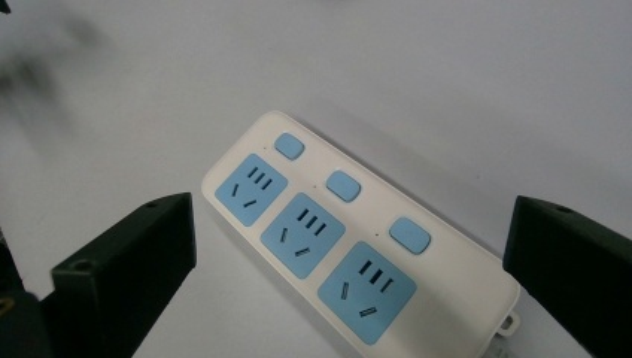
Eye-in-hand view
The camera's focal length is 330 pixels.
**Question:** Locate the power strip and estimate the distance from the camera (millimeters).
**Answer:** (x=351, y=239), 158mm

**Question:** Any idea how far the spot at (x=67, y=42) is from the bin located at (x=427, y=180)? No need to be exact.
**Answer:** I can't see the bin here.

